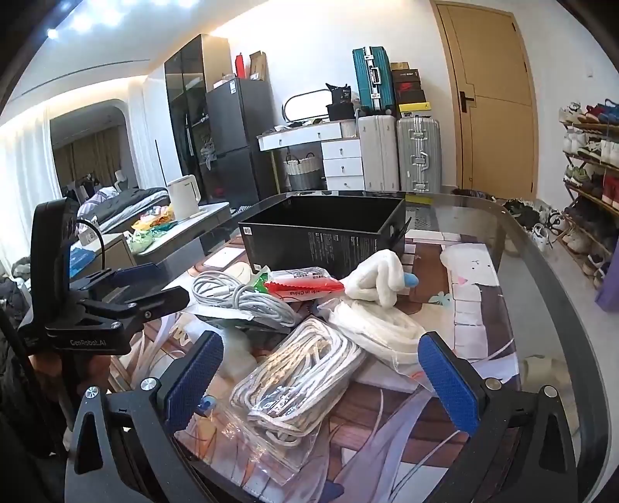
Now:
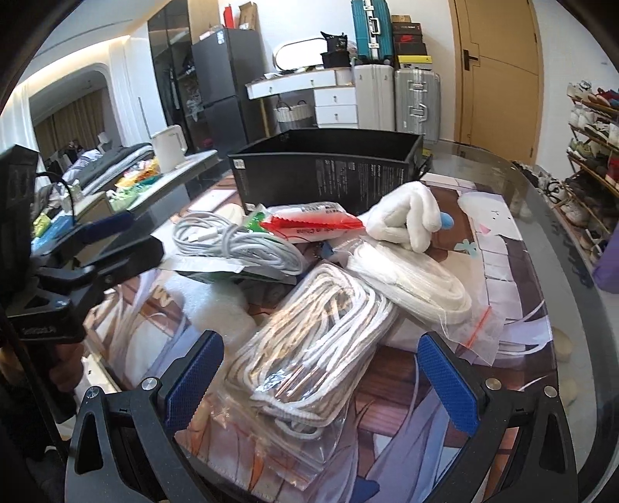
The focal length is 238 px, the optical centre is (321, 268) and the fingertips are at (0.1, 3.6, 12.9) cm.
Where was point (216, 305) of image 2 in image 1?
[226, 345]
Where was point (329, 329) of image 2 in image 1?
[311, 367]
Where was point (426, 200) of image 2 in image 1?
[391, 266]
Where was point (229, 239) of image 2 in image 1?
[238, 296]
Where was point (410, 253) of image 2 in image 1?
[381, 308]
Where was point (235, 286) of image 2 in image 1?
[242, 333]
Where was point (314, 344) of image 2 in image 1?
[300, 377]
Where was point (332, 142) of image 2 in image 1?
[324, 212]
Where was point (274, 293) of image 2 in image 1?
[273, 341]
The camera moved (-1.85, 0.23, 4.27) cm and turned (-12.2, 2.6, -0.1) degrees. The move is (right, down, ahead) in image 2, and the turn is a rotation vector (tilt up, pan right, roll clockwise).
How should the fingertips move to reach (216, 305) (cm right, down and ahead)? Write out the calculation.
Same point in image 1: (226, 345)
Lens distortion: too large to triangulate
Estimated depth ≈ 13.7 cm
Right of the camera ≈ -6.6 cm
Down from the camera ≈ 2.3 cm
From the fingertips = (right, down, depth) − fingertips = (-6.6, 2.3, 13.7) − (0.1, 3.6, 12.9) = (-6.7, -1.3, 0.8) cm
Between the fingers? no
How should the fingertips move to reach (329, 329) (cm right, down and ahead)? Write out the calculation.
Same point in image 1: (311, 367)
Lens distortion: small
Corrected for the turn = (311, 367) rotated by (12.2, -2.6, 0.1) degrees = (301, 312)
Disparity in x = 301 − 329 = -28 px
Pixels from centre = 301 − 321 = -20 px
Depth = (focal length × move right − pixels from centre × move ahead) / disparity = (238 × (-1.85) − (-20) × 4.27) / (-28) = (-440.3 − (-85.4)) / (-28) = -354.9 / (-28) = 12.7 cm
Right of the camera = (x − centre x) × depth / focal length = (329 − 321) × 12.7 / 238 = 0.4 cm
Down from the camera = (y − centre y) × depth / focal length = (329 − 268) × 12.7 / 238 = 3.3 cm
From the fingertips = (right, down, depth) − fingertips = (0.4, 3.3, 12.7) − (0.1, 3.6, 12.9) = (0.3, -0.3, -0.2) cm
Between the fingers? yes
